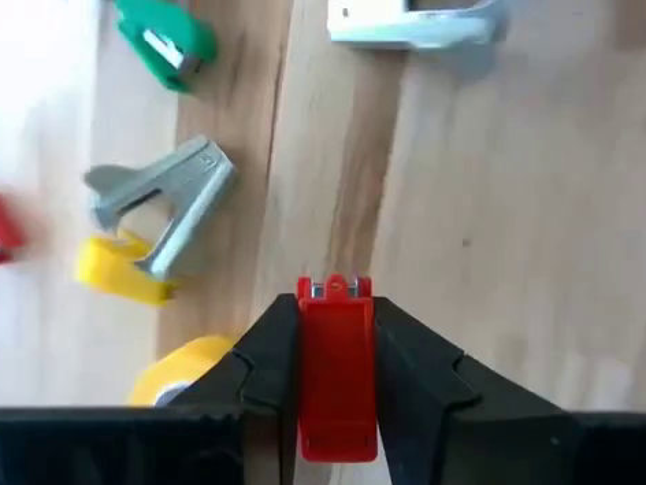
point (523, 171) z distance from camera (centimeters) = 14.6
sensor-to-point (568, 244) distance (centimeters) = 14.5
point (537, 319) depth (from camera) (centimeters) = 15.0
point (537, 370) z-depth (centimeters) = 15.1
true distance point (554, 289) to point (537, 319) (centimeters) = 1.1
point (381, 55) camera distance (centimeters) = 15.4
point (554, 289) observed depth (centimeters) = 14.7
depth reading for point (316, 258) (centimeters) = 16.8
